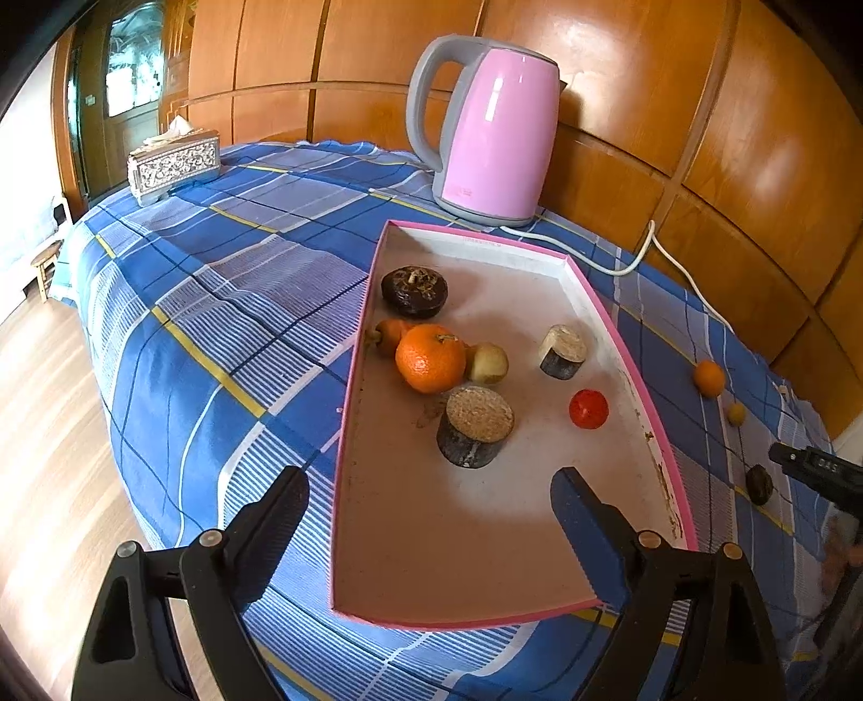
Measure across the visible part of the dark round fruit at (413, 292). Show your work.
Physical size ~ 4.6 cm
Edges: (382, 292), (447, 292)
Size in pixels = 447 - 382 = 65 px
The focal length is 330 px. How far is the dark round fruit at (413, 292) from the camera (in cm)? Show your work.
Depth = focal length * physical size / size in pixels = 330 * 4.6 / 65 = 23.4 cm
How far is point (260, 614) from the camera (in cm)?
14.1
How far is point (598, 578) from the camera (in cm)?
6.7
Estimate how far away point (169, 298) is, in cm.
20.8
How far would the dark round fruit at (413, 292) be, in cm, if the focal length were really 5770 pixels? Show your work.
Depth = focal length * physical size / size in pixels = 5770 * 4.6 / 65 = 408.3 cm
